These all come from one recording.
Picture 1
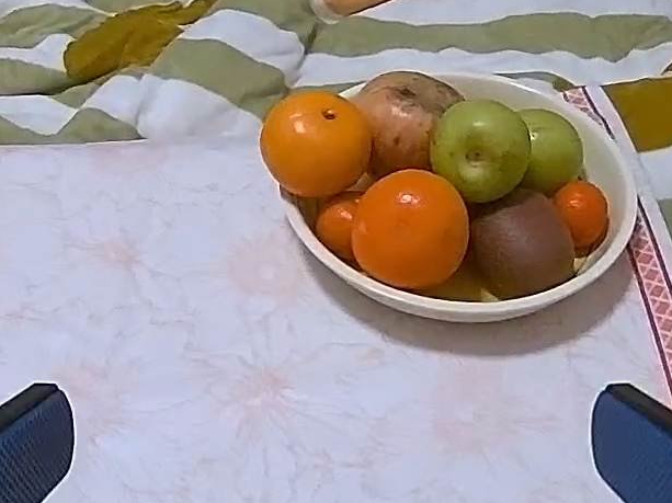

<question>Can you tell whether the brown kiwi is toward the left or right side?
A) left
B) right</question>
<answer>B)</answer>
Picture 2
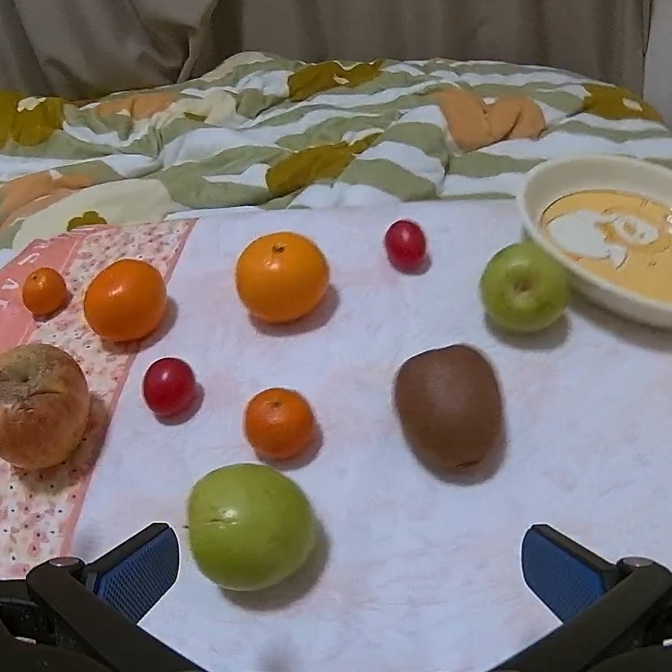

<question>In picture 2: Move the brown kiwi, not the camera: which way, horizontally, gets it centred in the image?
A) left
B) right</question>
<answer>A)</answer>
